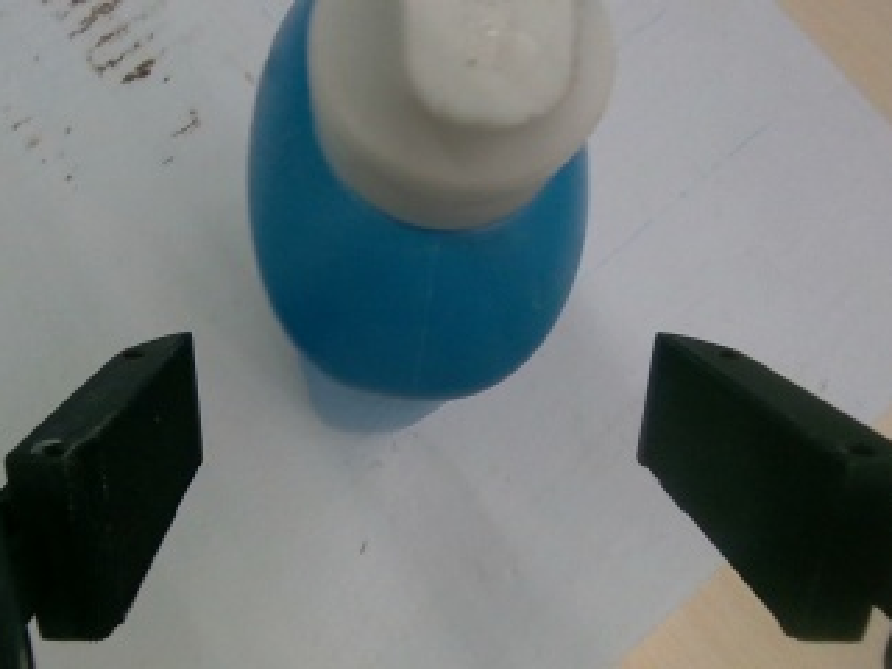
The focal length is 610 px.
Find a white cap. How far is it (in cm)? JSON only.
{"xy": [461, 85], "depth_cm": 5.1}
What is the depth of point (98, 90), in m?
0.260
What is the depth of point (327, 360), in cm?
8.6
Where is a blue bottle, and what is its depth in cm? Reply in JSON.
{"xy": [427, 104], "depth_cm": 5.2}
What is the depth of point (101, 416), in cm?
7.2
